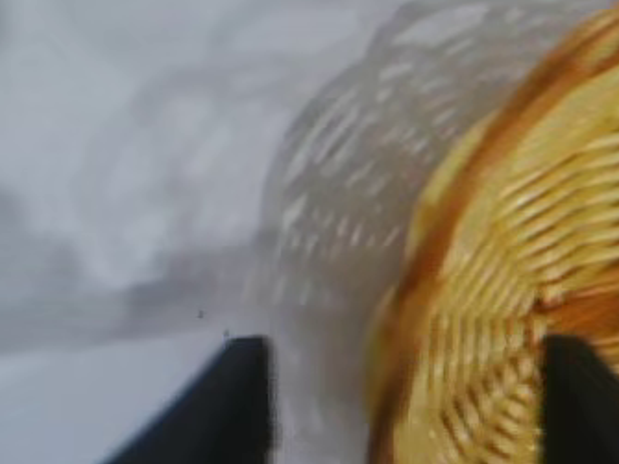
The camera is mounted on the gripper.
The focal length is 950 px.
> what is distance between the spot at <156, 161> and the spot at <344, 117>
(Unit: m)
About 0.035 m.
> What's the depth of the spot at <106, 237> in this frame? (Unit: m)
About 0.160 m.
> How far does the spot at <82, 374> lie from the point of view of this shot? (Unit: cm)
About 16.1 cm.
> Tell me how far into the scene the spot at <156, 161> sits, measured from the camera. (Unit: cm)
About 16.1 cm.
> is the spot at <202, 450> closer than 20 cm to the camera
Yes.
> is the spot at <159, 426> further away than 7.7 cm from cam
Yes.
